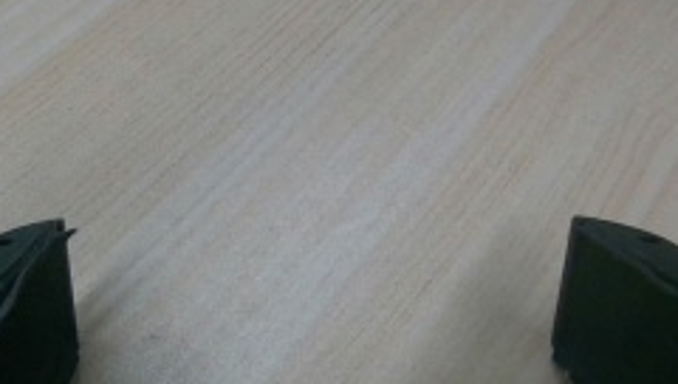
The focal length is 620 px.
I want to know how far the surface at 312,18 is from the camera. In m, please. 0.145 metres from the camera.
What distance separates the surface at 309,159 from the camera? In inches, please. That's 4.9 inches.
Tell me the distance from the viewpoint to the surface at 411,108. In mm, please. Approximately 134 millimetres.
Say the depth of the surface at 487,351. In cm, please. Estimated at 10.9 centimetres.
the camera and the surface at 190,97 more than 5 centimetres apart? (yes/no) Yes.
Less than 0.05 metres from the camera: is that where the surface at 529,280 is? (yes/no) No.
